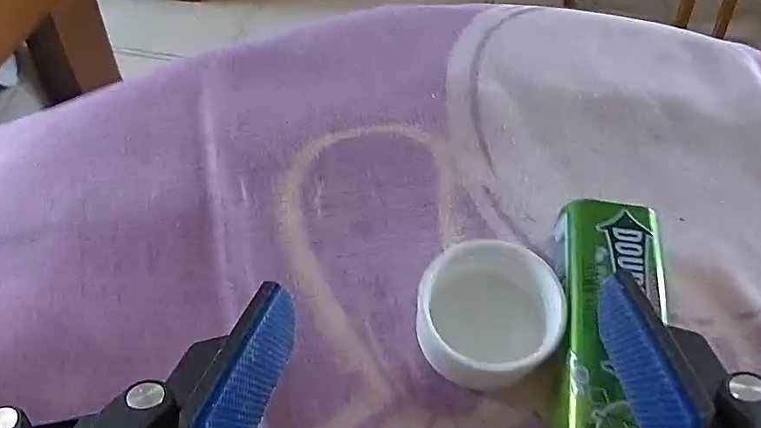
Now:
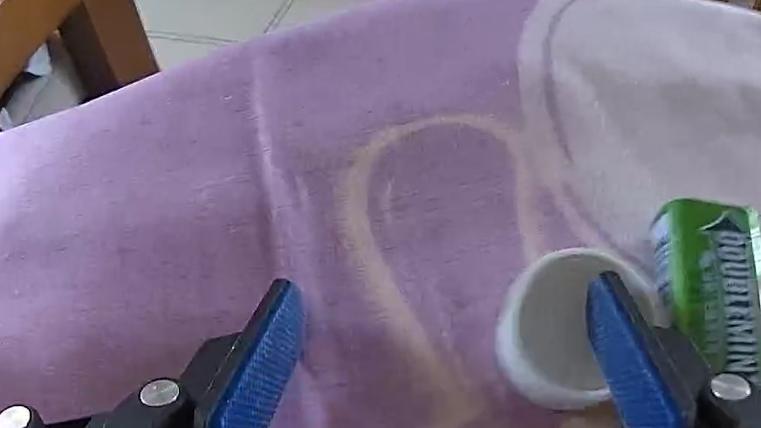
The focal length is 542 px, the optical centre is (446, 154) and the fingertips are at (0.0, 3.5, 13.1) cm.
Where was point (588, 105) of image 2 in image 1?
[511, 116]
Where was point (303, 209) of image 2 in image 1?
[242, 206]
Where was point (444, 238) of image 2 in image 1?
[369, 235]
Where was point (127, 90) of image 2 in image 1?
[90, 97]
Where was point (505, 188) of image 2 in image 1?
[429, 190]
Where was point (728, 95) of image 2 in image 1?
[651, 107]
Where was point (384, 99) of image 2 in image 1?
[322, 108]
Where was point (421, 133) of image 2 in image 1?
[352, 139]
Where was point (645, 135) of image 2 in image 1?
[566, 144]
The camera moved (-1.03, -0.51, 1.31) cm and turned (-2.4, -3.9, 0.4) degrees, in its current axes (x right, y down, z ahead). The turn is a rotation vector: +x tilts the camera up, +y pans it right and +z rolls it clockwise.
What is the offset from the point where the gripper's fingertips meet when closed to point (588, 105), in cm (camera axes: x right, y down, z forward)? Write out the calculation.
Match in image 1: (511, 116)
Lens distortion: too large to triangulate
Depth by eye ≈ 16.7 cm
Right of the camera ≈ 4.5 cm
Down from the camera ≈ -1.6 cm
From the fingertips = (right, down, depth) - fingertips = (4.5, -1.6, 16.7) - (0.0, 3.5, 13.1) = (4.5, -5.1, 3.6) cm
Would the fingertips close on that exact spot? no
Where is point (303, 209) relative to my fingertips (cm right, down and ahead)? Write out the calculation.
Match in image 1: (242, 206)
Lens distortion: too large to triangulate
Depth by eye ≈ 13.7 cm
Right of the camera = (x - centre x) * depth / focal length = (303 - 446) * 13.7 / 542 = -3.6 cm
Down from the camera = (y - centre y) * depth / focal length = (209 - 154) * 13.7 / 542 = 1.4 cm
From the fingertips = (right, down, depth) - fingertips = (-3.6, 1.4, 13.7) - (0.0, 3.5, 13.1) = (-3.6, -2.1, 0.6) cm
Would the fingertips close on that exact spot? maybe
